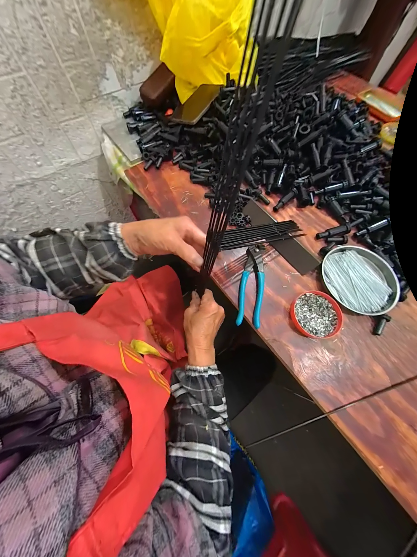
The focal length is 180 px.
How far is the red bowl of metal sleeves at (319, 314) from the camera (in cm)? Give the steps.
Opposite edges: (289, 314), (342, 314)
Physical size across the view ~ 9.4 cm
Size in pixels = 342 - 289 = 53 px
Depth = focal length * physical size / size in pixels = 180 * 9.4 / 53 = 31.9 cm
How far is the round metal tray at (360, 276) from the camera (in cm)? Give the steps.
Opposite edges: (322, 280), (398, 280)
Physical size across the view ~ 14.1 cm
Size in pixels = 398 - 322 = 76 px
Depth = focal length * physical size / size in pixels = 180 * 14.1 / 76 = 33.4 cm
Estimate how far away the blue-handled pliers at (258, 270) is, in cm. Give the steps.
Opposite edges: (263, 245), (254, 328)
Physical size across the view ~ 15.6 cm
Size in pixels = sqrt((263 - 254)**2 + (328 - 245)**2) = 83 px
Depth = focal length * physical size / size in pixels = 180 * 15.6 / 83 = 33.8 cm
